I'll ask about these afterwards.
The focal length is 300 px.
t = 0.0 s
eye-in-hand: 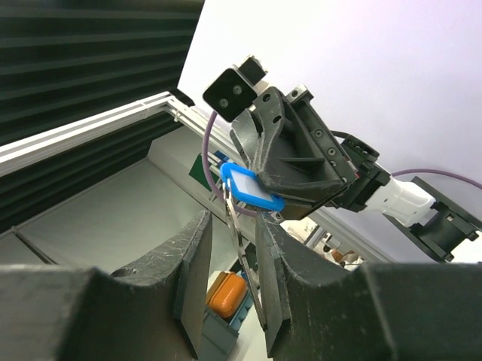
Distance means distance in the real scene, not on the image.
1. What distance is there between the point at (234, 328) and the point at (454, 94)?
My estimate is 220.5 centimeters.
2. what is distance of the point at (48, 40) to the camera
197.1 centimeters, roughly.
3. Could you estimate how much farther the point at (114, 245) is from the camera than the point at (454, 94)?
That's about 249.7 centimeters.
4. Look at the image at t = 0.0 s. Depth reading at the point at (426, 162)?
55.2 centimeters or so.
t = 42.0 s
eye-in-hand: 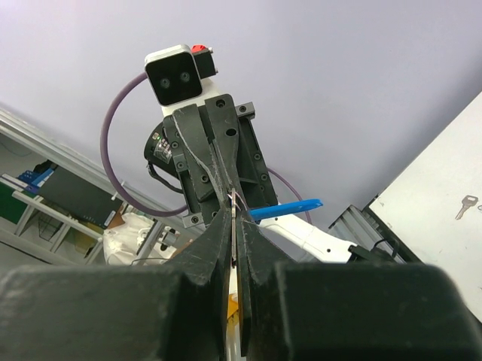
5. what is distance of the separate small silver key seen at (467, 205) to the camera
Looks like 54.9 centimeters.
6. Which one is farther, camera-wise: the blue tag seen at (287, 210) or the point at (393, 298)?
The blue tag seen at (287, 210) is the farther one.
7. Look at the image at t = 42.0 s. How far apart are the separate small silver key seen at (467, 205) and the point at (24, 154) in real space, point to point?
338.2 centimeters
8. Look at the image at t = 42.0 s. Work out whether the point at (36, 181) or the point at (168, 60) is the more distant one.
Farther: the point at (36, 181)
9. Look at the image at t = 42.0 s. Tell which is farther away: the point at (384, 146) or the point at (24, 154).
I'd go with the point at (24, 154).
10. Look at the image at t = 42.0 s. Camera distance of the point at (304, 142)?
Approximately 73.1 centimeters.
